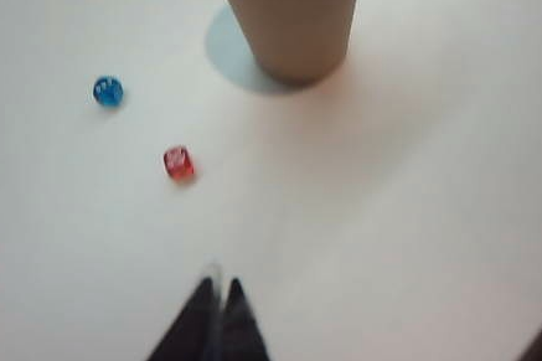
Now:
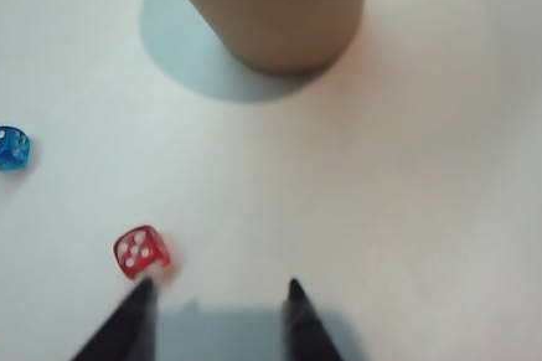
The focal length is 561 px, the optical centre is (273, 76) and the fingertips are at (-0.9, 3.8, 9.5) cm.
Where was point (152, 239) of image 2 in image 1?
[187, 154]
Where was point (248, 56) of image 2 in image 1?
[269, 67]
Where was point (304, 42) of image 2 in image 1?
[302, 62]
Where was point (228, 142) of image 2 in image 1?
[246, 114]
